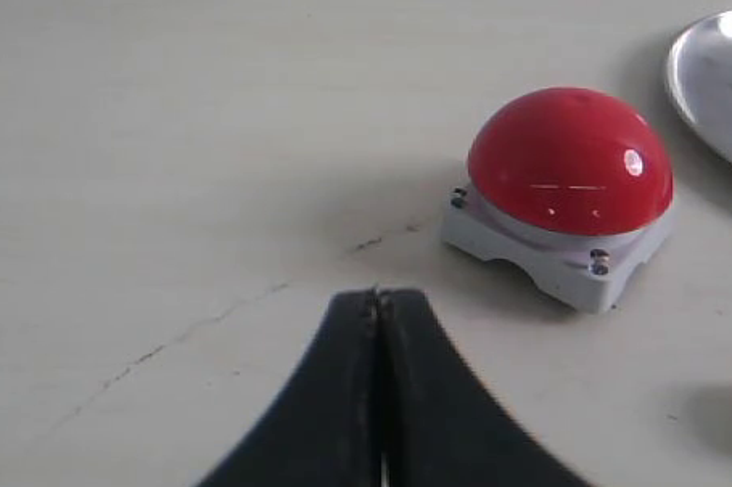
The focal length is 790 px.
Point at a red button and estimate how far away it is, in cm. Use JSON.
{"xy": [570, 163], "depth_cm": 31.6}
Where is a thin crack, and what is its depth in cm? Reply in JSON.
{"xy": [179, 338], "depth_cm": 34.3}
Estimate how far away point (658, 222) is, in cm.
37.8
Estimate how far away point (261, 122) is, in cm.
48.0
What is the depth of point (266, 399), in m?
0.318
